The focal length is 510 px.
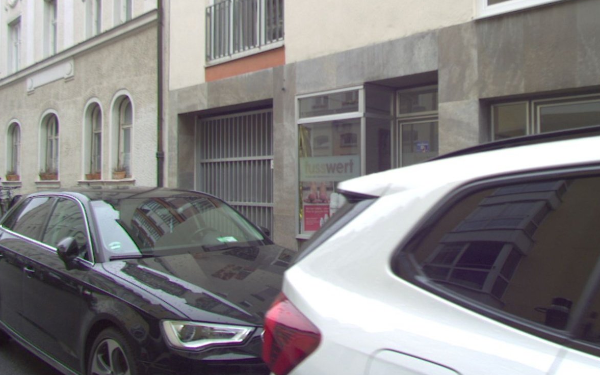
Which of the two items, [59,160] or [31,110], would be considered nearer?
[59,160]

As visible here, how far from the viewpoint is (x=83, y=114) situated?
1391 centimetres

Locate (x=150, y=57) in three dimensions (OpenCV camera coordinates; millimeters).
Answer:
(-3170, -2738, 11222)

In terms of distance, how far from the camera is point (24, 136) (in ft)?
56.8

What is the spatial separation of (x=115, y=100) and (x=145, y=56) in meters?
1.73

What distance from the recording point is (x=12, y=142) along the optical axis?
18885 mm

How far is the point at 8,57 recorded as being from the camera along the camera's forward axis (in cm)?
1881

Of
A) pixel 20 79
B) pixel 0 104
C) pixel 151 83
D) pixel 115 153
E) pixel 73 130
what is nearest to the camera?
pixel 151 83

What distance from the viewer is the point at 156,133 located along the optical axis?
11033mm

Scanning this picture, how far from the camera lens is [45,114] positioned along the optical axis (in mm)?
16050

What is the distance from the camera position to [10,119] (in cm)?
1829

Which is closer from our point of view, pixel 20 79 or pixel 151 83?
pixel 151 83

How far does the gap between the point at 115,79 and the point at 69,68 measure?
9.29ft

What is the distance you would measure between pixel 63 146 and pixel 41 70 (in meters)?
2.86

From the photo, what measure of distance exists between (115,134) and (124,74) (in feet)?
4.83

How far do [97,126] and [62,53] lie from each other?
2.34 metres

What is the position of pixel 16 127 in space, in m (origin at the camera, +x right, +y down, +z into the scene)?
(-9.72, -2.07, 18.62)

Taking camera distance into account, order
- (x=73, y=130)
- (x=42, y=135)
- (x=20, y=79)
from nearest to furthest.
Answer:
(x=73, y=130) < (x=42, y=135) < (x=20, y=79)

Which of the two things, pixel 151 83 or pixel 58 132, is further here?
pixel 58 132

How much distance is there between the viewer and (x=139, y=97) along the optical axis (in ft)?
38.0

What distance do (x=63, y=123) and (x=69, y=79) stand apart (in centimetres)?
122

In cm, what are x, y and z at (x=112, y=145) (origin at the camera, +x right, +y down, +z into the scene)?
(-446, -100, 1271)

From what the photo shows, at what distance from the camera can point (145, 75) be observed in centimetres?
1142
